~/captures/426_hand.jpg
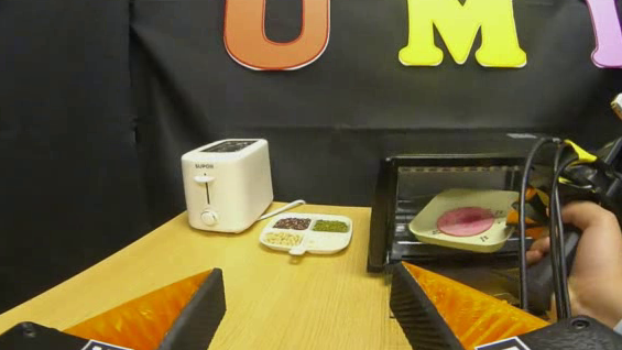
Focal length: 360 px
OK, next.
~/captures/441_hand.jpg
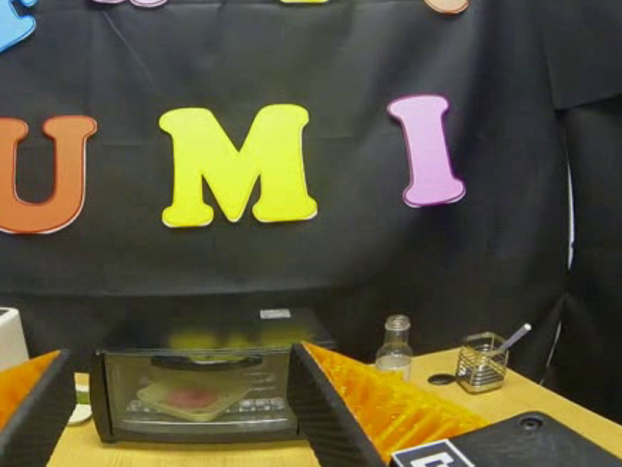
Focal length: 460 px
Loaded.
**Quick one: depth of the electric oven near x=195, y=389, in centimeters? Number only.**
57.3

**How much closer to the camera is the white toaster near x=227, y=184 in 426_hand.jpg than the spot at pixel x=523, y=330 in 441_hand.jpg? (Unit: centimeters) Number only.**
10.0

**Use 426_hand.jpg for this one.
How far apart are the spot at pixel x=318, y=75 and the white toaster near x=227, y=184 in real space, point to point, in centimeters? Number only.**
37.5

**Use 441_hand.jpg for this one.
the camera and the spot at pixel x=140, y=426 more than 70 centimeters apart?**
no

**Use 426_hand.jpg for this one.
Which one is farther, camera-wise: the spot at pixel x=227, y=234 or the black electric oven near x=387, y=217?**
spot at pixel x=227, y=234

